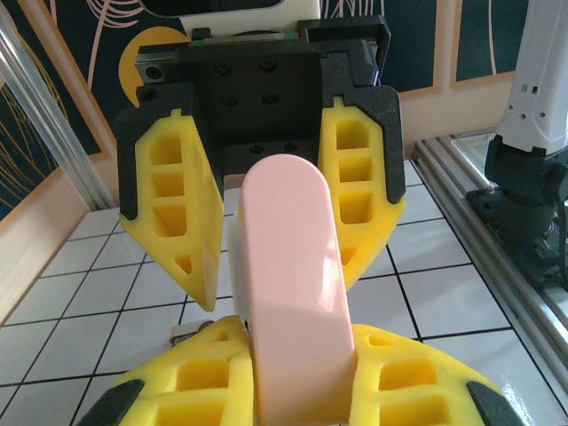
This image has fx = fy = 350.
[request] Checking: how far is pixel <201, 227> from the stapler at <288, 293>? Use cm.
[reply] 4.7
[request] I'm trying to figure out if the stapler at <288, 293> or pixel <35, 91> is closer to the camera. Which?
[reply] stapler at <288, 293>
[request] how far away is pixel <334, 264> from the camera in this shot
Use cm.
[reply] 8.0
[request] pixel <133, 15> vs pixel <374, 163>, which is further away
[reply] pixel <133, 15>
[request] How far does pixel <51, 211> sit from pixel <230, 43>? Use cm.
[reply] 71.6
